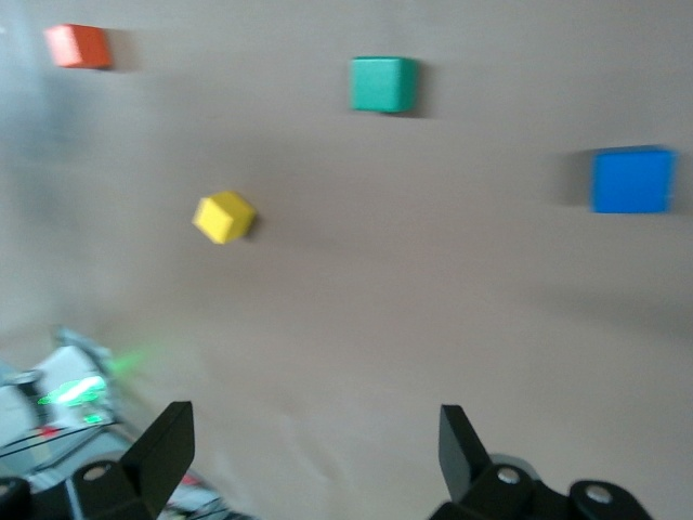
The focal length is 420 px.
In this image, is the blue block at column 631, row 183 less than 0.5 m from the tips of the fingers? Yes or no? Yes
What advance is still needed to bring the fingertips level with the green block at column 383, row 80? ~10.0 in
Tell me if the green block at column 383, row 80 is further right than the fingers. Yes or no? Yes
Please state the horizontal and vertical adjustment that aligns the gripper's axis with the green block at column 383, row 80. 1.8 in to the right; 8.0 in up
